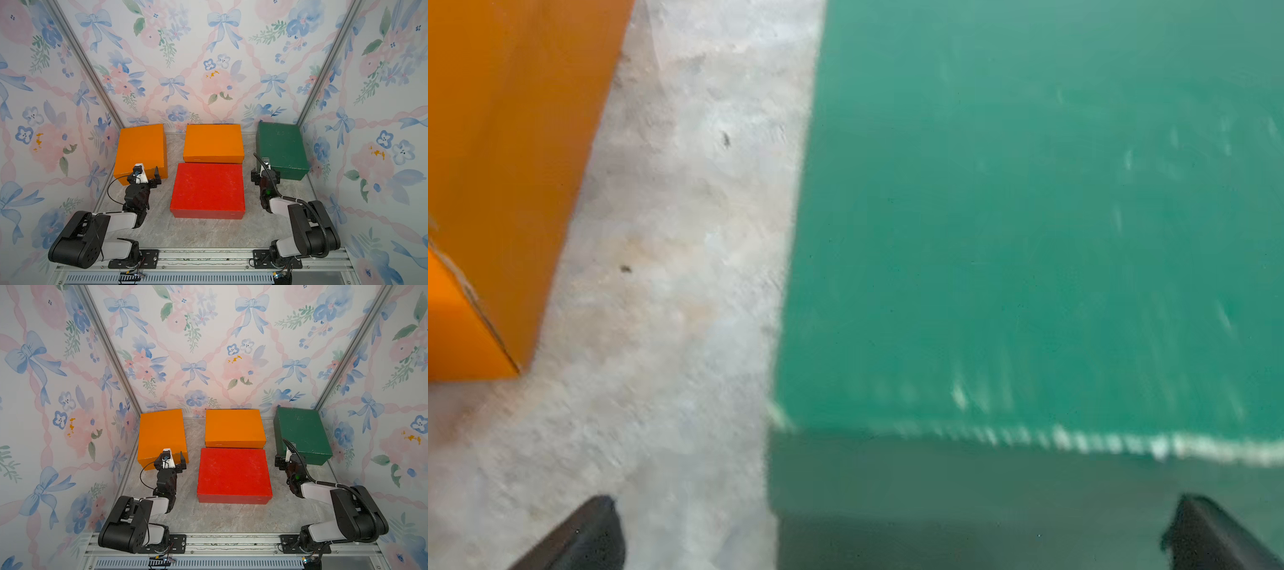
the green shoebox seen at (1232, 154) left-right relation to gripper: Right.
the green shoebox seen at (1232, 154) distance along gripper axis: 7.0 cm.
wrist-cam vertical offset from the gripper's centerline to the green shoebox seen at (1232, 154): Up: 3.5 cm.
